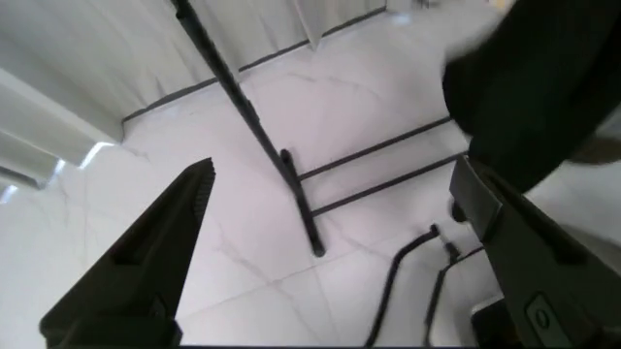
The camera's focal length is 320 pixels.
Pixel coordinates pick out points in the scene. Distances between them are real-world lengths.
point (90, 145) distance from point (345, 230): 117.2 cm
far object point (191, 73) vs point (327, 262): Point (191, 73)
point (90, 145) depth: 137.4 cm
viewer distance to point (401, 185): 106.4 cm
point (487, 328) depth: 63.8 cm
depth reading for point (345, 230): 103.8 cm
